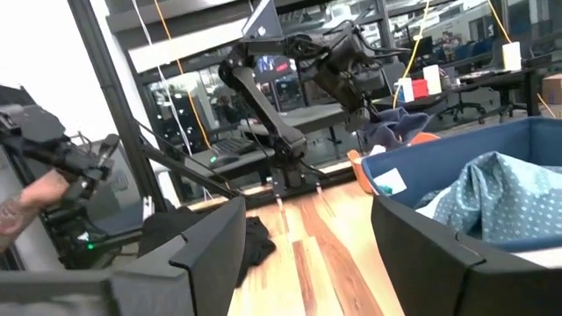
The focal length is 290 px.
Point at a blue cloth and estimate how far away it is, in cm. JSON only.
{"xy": [391, 132], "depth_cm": 63.1}
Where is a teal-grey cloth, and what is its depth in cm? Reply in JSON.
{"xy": [500, 206], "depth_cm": 29.2}
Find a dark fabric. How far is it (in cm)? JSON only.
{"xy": [164, 225], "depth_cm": 60.1}
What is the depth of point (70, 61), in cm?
287.3
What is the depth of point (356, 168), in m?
0.682
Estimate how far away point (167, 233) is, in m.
0.583
